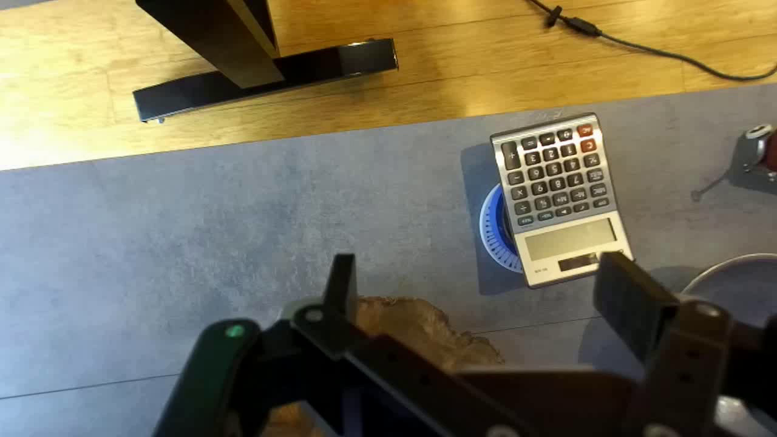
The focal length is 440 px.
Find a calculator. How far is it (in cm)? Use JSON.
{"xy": [551, 156], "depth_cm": 40.6}
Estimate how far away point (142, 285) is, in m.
0.450
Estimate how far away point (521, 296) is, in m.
0.465
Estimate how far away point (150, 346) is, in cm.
45.5
